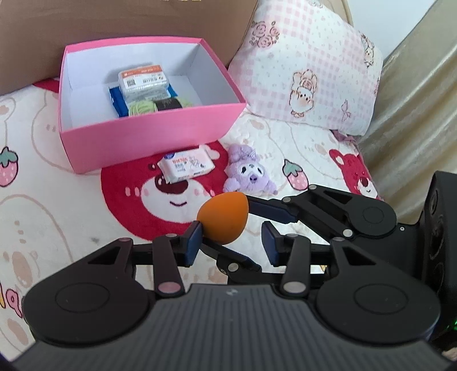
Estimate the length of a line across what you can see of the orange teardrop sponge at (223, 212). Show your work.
True size ≈ 3.9 cm
Endpoints: (215, 195), (236, 239)
Apparent size = √((236 - 215)² + (239 - 195)²) = 49 px
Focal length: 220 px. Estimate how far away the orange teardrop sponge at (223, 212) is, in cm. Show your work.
Depth = focal length × true size / apparent size = 220 × 3.9 / 49 = 17.5 cm
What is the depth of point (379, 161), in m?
0.840
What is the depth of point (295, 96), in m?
0.505
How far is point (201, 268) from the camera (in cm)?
28.5
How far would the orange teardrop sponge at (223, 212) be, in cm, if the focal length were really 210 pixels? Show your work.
Depth = focal length × true size / apparent size = 210 × 3.9 / 49 = 16.7 cm
